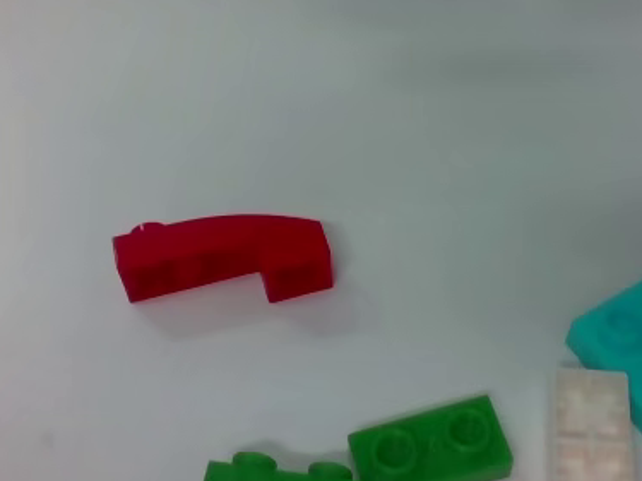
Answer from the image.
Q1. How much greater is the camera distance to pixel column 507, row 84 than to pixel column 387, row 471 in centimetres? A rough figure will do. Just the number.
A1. 7

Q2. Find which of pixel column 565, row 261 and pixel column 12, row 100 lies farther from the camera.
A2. pixel column 12, row 100

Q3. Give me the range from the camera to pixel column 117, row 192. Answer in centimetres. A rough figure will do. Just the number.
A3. 26

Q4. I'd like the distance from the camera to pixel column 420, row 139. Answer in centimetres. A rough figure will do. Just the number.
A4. 27

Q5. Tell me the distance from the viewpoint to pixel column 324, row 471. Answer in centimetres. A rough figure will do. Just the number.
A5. 21

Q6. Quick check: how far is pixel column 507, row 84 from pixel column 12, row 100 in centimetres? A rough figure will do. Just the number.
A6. 13

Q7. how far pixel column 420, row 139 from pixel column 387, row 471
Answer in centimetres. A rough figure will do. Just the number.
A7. 10

